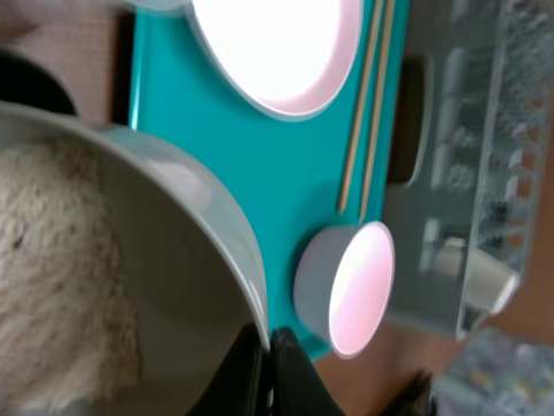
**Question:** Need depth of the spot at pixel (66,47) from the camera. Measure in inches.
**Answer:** Its depth is about 7 in.

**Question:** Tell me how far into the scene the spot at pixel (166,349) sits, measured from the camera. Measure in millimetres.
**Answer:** Somewhere near 132 mm.

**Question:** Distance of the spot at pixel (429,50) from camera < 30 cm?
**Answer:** No

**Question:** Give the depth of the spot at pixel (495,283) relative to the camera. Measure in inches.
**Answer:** Close to 17 in.

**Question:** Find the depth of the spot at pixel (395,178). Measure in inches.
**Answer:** I'd estimate 18 in.

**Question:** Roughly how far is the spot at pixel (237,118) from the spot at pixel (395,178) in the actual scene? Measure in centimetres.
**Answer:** Straight line: 26 cm.

